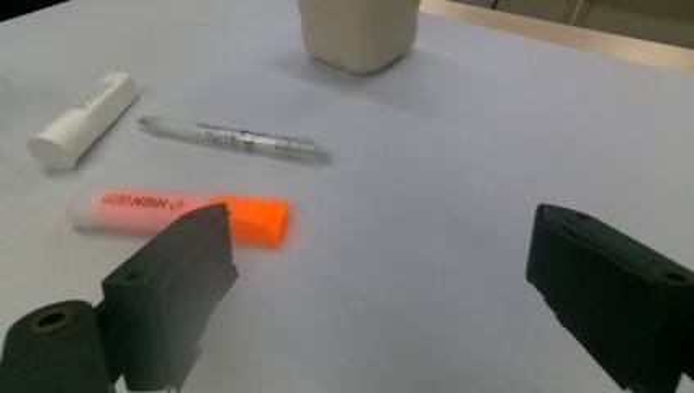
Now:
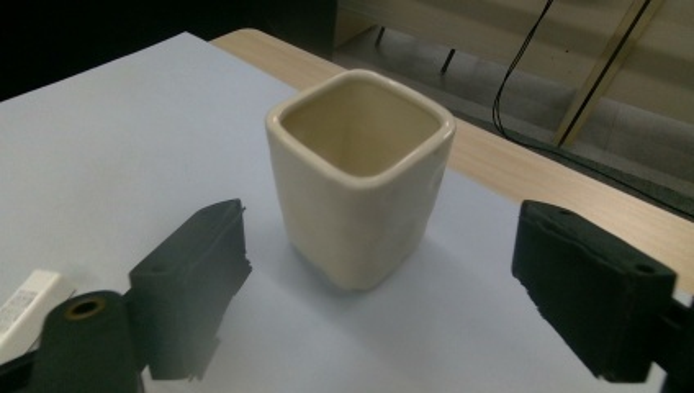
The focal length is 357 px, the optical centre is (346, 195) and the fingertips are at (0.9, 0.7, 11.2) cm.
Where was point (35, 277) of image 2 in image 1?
[110, 76]
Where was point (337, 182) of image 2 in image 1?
out of view
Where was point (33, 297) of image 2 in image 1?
[112, 84]
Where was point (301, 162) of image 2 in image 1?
out of view
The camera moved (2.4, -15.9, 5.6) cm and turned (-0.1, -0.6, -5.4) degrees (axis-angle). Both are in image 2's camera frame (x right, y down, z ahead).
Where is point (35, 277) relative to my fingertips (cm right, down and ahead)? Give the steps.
Same point in image 1: (110, 76)
Lens distortion: small
Corrected for the turn = (110, 76) rotated by (0.1, 0.6, 5.4) degrees = (127, 55)
Parallax in y = 55 - 277 = -222 px
Pixels from centre = 55 - 195 = -140 px
Depth = (focal length * move down - pixels from centre * move ahead) / parallax = (357 * (-15.9) - (-140) * 5.6) / (-222) = (-5676.3 - (-784)) / (-222) = -4892.3 / (-222) = 22.0 cm
Right of the camera ~ -19.4 cm
Down from the camera ~ 5.1 cm
From the fingertips = (right, down, depth) - fingertips = (-19.4, 5.1, 22.0) - (0.9, 0.7, 11.2) = (-20.3, 4.4, 10.8) cm
Between the fingers? no
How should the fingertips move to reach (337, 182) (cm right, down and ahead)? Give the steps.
Same point in image 1: out of view, so can't triangulate
Depth ~ 16.2 cm
Right of the camera = (x - centre x) * depth / focal length = (337 - 346) * 16.2 / 357 = -0.4 cm
Down from the camera = (y - centre y) * depth / focal length = (182 - 195) * 16.2 / 357 = -0.6 cm
From the fingertips = (right, down, depth) - fingertips = (-0.4, -0.6, 16.2) - (0.9, 0.7, 11.2) = (-1.3, -1.3, 5.0) cm
Between the fingers? no
